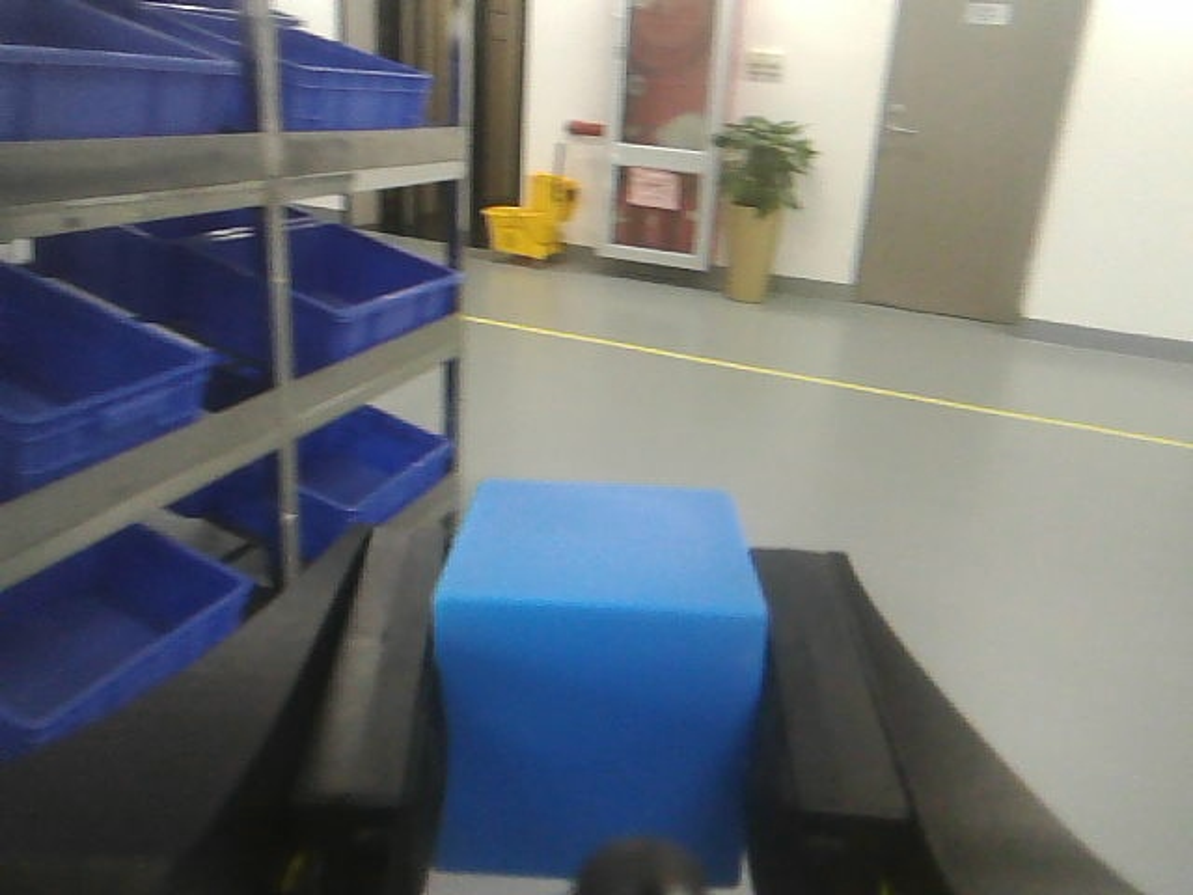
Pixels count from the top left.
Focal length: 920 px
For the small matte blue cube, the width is 33 mm.
